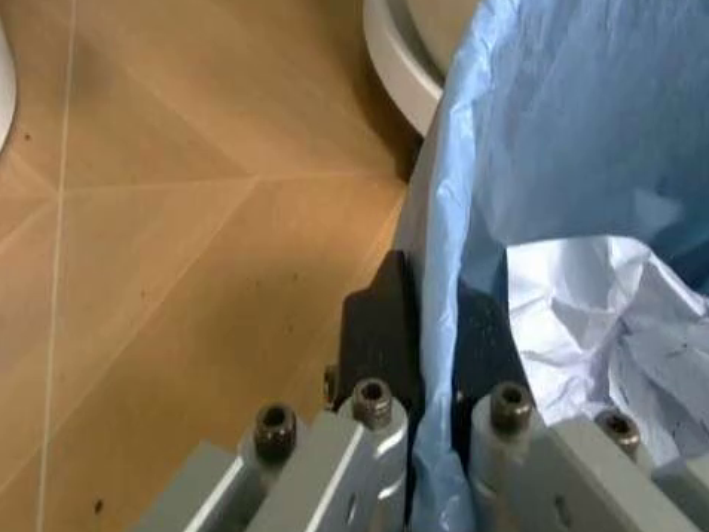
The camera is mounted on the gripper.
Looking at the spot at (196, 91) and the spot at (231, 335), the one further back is the spot at (196, 91).
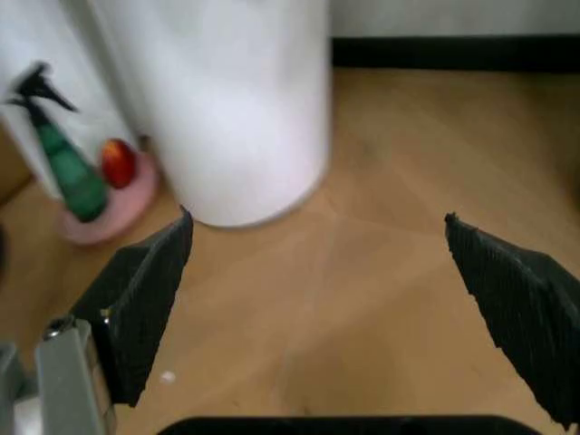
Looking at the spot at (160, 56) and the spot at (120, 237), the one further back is the spot at (120, 237).
